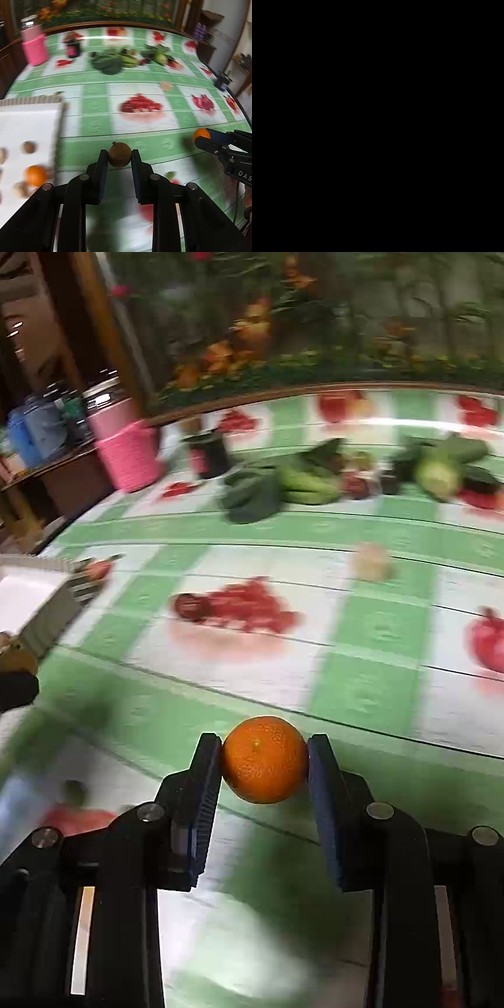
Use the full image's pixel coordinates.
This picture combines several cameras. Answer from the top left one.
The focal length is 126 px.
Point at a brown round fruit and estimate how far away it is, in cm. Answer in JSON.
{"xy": [119, 154], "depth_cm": 11.0}
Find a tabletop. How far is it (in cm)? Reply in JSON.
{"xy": [166, 150], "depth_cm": 20.2}
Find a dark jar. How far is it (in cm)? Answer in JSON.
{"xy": [72, 47], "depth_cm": 33.7}
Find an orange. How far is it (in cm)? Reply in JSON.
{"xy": [200, 134], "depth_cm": 15.9}
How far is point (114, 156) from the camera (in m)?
0.109
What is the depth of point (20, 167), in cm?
15.0
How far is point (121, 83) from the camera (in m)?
0.296
